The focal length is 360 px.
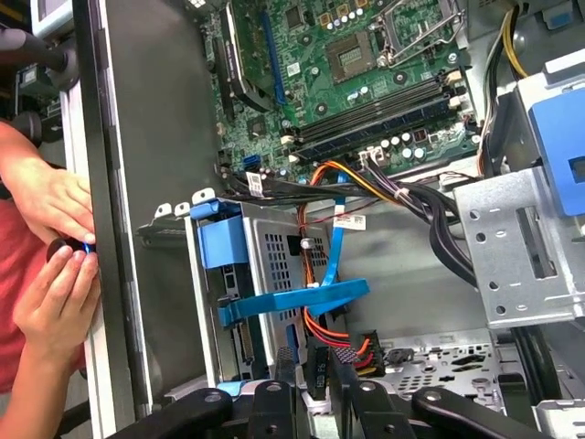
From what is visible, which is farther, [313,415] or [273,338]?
[273,338]

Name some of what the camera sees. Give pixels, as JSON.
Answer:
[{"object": "blue flat cable", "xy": [333, 248]}, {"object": "black cable connector", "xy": [316, 364]}]

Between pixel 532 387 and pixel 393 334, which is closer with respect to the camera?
pixel 532 387

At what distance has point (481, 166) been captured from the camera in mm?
268

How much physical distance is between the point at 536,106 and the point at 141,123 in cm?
25.7

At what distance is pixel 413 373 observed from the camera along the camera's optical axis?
0.245 m

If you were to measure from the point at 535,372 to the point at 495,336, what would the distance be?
0.148 metres

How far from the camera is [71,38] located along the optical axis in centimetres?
55.4

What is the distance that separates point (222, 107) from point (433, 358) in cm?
32.1

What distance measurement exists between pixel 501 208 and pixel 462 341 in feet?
0.609

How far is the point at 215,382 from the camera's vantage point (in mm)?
211

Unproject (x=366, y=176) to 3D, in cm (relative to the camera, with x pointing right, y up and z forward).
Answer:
(6.2, 3.9, 29.3)

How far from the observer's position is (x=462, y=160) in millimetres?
297

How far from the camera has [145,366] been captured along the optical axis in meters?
0.224

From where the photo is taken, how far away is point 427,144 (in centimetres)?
30.2

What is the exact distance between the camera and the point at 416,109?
0.932ft

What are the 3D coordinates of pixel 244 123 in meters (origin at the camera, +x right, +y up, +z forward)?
(-0.050, 0.109, 0.387)

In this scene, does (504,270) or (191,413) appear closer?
(191,413)
